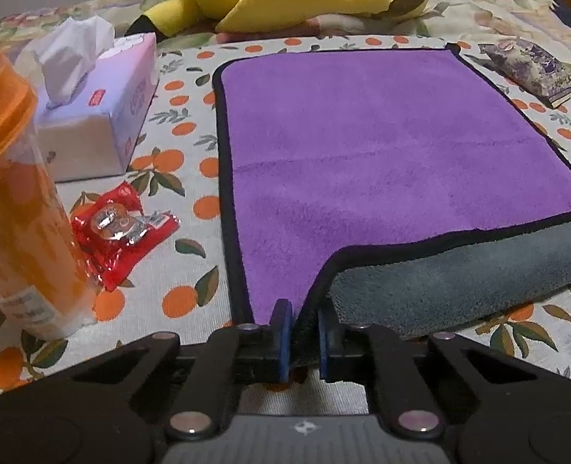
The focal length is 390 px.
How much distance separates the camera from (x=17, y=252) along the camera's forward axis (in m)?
0.136

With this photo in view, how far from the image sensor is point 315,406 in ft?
0.538

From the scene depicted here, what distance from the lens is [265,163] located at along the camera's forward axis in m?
0.267

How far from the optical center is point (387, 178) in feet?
0.839

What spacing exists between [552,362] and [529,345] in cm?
1.8

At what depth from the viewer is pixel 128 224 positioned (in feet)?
0.735

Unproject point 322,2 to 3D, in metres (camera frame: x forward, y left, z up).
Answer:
(0.424, -0.043, 0.288)

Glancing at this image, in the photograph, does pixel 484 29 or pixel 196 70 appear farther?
pixel 484 29

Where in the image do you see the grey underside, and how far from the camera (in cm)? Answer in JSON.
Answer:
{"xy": [459, 279], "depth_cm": 18.3}

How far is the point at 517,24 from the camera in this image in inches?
23.36

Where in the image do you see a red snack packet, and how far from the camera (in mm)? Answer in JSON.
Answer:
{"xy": [122, 227], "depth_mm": 222}

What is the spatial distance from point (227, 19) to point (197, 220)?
0.356 metres

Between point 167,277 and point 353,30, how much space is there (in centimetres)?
45.7

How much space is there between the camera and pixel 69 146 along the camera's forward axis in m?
0.244

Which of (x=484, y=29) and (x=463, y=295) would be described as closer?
(x=463, y=295)

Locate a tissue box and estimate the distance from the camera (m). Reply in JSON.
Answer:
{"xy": [96, 107], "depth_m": 0.234}

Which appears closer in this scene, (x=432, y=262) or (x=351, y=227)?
(x=432, y=262)

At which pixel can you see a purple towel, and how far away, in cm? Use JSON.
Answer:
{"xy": [371, 138], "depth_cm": 28.7}

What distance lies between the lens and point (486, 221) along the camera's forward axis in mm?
230

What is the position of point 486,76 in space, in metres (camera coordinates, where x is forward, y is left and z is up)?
(0.386, -0.237, 0.184)

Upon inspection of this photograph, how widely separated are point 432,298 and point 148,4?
28.84 inches
